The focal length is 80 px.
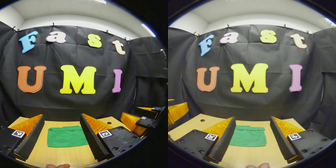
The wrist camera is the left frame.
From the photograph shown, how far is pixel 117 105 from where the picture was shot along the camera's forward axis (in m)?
0.825

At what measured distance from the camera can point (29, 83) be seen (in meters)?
0.554

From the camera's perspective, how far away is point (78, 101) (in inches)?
26.42

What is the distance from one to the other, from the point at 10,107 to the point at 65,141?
67.1 cm

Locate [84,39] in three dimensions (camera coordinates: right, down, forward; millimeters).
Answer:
(39, -574, 726)

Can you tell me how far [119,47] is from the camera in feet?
2.818

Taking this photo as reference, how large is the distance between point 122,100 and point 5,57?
1.503 metres

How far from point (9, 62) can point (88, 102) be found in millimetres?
950

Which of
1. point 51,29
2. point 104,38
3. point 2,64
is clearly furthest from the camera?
point 104,38

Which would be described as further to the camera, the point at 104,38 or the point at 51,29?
the point at 104,38

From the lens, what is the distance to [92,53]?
745mm

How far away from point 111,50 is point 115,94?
597 mm

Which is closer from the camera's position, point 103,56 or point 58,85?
point 58,85

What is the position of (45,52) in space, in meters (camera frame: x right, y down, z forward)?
(-0.358, -0.362, 0.606)

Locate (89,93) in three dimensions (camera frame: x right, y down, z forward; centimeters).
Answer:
(5.0, 10.6, 70.7)

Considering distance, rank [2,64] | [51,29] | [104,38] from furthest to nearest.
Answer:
[104,38] > [51,29] > [2,64]

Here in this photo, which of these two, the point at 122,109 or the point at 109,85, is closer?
the point at 109,85

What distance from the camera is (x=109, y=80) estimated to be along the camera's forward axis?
775mm

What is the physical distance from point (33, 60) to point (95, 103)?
0.779m

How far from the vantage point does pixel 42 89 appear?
0.589 m

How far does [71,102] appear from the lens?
65.4 cm

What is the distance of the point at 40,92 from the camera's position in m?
0.580

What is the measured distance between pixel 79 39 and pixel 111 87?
0.688 meters
